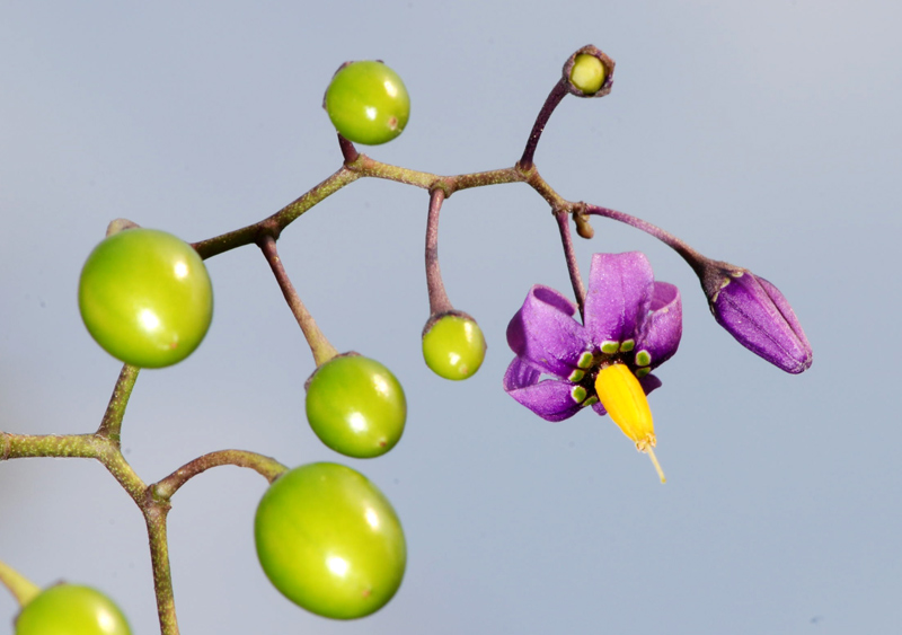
is the camera less than 20 centimeters away from the purple flower at (x=597, y=342)
Write 1 for yes and 0 for no.
1
Find the distance between the spot at pixel (x=138, y=332) and the camera.
7.9 centimeters.
If I drew a straight line from the purple flower at (x=597, y=342) to the purple-tinged stem at (x=215, y=461), how long would it be?
2.8 centimeters.
Give the depth of the purple-tinged stem at (x=215, y=461) relative to the camera.
8.6 centimeters.
